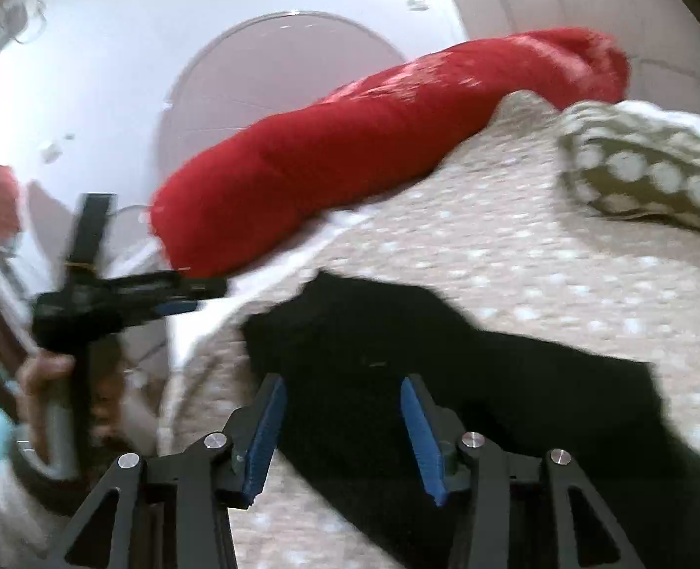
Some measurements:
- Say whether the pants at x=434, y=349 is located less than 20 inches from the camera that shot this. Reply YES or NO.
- YES
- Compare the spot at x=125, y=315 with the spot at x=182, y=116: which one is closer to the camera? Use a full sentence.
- Of the spot at x=125, y=315 and the spot at x=182, y=116, the shallower in depth is the spot at x=125, y=315.
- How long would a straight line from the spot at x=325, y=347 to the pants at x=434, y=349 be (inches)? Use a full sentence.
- The real-world distance between the spot at x=325, y=347 and the pants at x=434, y=349 is approximately 3.2 inches.
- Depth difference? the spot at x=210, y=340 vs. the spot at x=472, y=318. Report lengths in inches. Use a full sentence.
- The front-to-back separation from the spot at x=472, y=318 back to the spot at x=210, y=340 is 3.0 inches.
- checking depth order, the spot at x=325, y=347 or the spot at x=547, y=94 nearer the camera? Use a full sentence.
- When the spot at x=325, y=347 and the spot at x=547, y=94 are compared by distance to the camera, the closer is the spot at x=325, y=347.
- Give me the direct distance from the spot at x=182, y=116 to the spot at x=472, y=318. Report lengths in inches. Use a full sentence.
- The actual distance between the spot at x=182, y=116 and the spot at x=472, y=318 is close to 48.7 inches.
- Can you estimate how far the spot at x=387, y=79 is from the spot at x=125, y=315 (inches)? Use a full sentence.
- The spot at x=125, y=315 and the spot at x=387, y=79 sit about 21.0 inches from each other.
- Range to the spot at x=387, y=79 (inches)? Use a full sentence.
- The distance from the camera to the spot at x=387, y=79 is 17.9 inches.
